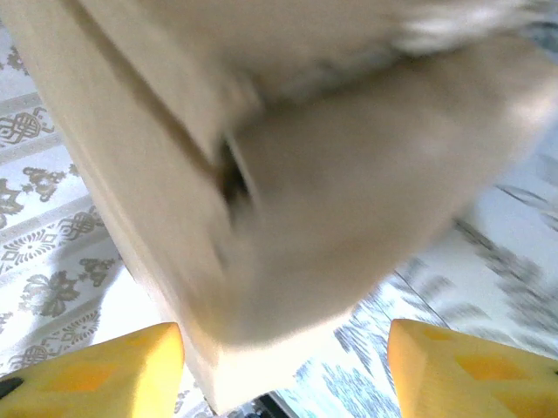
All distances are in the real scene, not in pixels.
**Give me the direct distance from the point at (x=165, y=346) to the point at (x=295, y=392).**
The 3D distance between the point at (x=165, y=346) and the point at (x=295, y=392) comes to 21.9 centimeters.

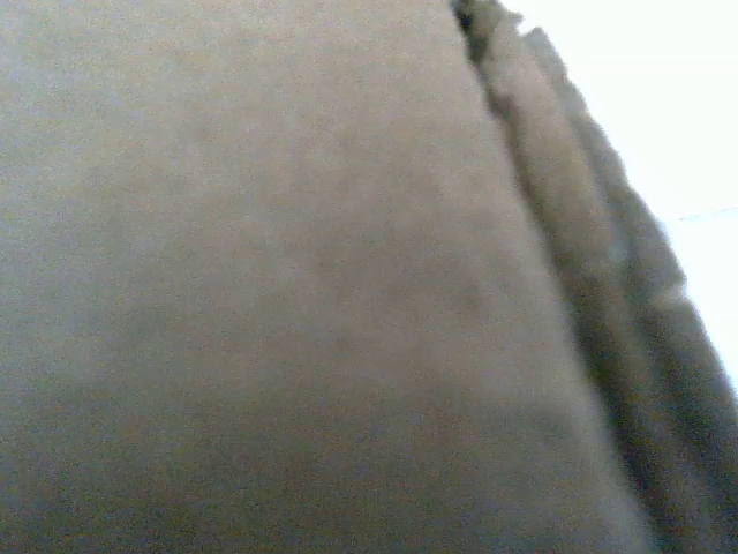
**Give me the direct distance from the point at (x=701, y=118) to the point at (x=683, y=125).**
The 3D distance between the point at (x=701, y=118) and the point at (x=683, y=125) comes to 0.4 centimeters.

